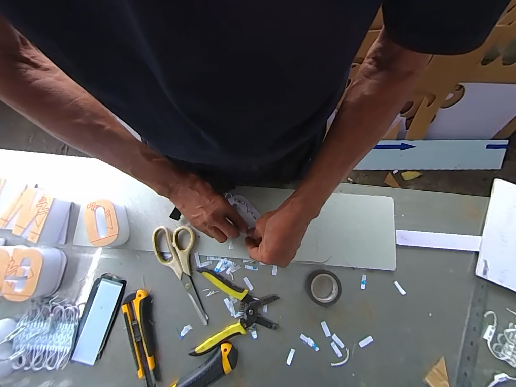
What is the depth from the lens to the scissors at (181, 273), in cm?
43.7
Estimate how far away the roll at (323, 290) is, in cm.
42.8
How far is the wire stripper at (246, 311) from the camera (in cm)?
42.3
